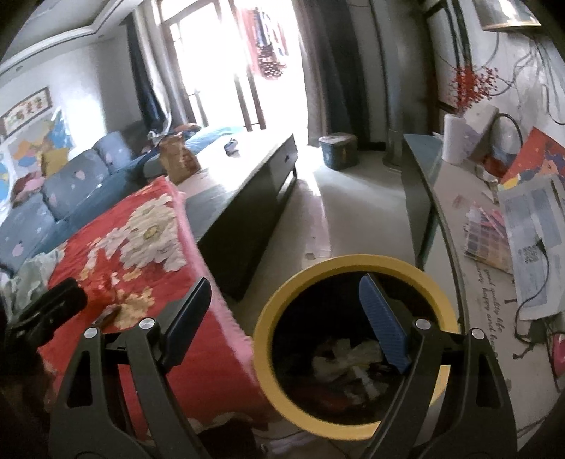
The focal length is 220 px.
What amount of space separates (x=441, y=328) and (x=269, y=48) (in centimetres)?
296.3

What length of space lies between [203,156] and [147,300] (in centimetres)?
128.6

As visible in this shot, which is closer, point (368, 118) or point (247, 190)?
point (247, 190)

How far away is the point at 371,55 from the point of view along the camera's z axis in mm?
1277

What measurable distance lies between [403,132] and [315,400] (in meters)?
1.688

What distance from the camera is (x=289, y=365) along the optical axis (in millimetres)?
331

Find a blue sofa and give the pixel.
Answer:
(63, 198)

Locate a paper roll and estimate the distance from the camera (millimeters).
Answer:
[453, 139], 594 millimeters

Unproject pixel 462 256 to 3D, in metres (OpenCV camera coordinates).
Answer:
(0.382, 0.067, 0.344)

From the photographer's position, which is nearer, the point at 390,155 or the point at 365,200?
the point at 365,200

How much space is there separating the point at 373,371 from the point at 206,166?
1192 mm

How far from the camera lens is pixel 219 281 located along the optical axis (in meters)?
0.735

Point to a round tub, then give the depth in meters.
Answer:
(337, 150), 1.603 meters

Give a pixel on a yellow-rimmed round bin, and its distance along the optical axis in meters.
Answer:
[301,282], 0.316 meters

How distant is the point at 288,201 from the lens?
58.55 inches

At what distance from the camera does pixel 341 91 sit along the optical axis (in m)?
1.522

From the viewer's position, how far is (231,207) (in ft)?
2.515

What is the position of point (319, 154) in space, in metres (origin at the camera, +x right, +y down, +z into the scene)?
(0.350, -0.672, 2.008)

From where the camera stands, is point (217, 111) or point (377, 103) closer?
point (377, 103)

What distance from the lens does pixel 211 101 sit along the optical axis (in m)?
2.328

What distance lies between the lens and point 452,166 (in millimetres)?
628

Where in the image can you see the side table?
[469, 276]

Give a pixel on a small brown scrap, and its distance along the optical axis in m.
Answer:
(109, 314), 0.229 m
